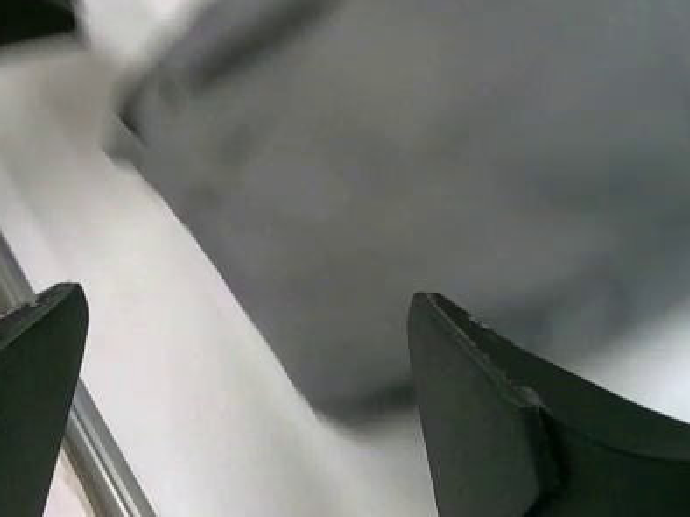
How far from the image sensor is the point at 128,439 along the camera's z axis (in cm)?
35.8

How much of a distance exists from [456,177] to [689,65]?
0.095 m

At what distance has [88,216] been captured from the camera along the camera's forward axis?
0.381 m

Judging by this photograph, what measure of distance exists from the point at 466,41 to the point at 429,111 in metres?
0.033

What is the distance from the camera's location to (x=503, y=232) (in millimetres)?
289

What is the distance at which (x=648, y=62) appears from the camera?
0.887 ft

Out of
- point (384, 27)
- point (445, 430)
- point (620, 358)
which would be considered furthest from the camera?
point (384, 27)

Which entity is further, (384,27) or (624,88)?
(384,27)

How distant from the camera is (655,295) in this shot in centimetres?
26.4

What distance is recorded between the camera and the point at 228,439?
1.092ft

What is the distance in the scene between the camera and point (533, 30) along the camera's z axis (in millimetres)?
289

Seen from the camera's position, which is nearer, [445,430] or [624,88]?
[445,430]

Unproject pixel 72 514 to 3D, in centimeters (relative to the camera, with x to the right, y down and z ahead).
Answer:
(-15.0, 14.1, 36.7)

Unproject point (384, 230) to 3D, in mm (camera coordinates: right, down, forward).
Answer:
(17, -13, 308)

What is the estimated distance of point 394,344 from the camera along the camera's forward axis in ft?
0.993

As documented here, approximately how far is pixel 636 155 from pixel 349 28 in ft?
0.453

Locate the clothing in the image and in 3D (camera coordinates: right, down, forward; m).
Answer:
(501, 118), at (0.065, -0.059, 0.292)

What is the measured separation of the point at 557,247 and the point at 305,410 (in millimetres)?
132
